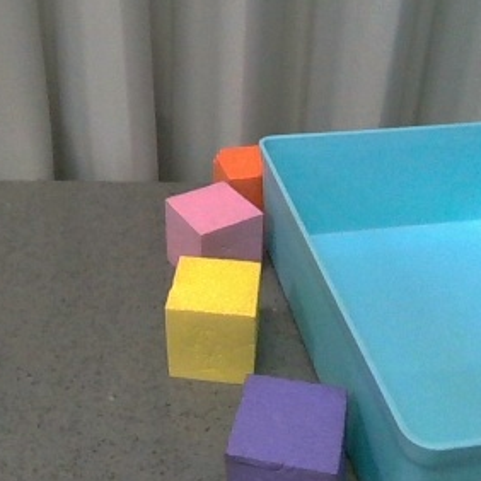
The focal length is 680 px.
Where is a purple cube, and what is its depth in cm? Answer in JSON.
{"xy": [287, 456], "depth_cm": 34.4}
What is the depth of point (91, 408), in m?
0.450
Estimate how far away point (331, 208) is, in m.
0.613
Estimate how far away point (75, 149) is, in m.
0.739
